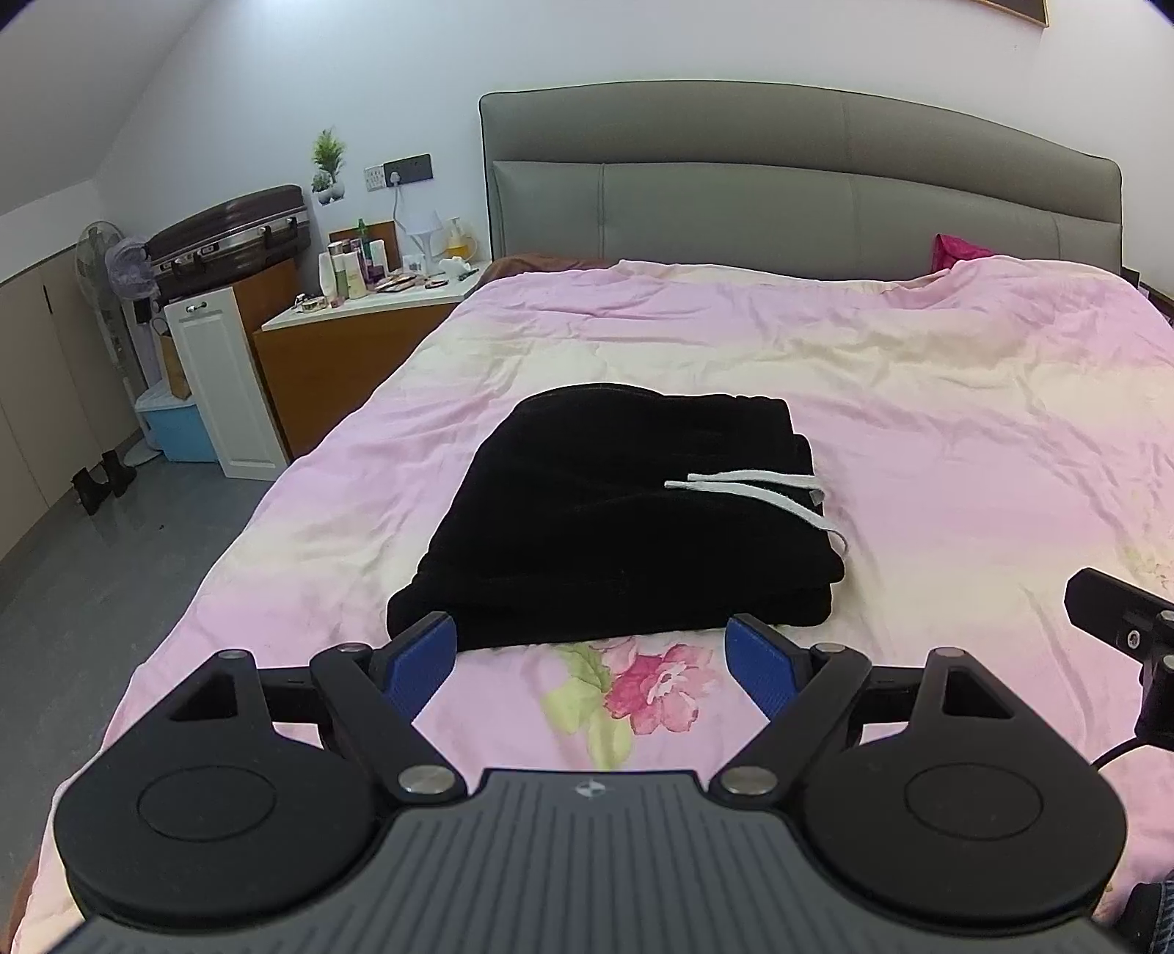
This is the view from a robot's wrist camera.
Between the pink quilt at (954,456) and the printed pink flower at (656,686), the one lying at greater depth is the pink quilt.
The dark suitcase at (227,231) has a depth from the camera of 121.2 centimeters.
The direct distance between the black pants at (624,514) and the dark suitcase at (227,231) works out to 157.1 centimeters.
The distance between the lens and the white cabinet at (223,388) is 147.0 centimeters.
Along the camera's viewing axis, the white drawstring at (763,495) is 40.5 centimeters out.
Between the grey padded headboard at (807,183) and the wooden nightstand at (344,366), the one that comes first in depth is the grey padded headboard.
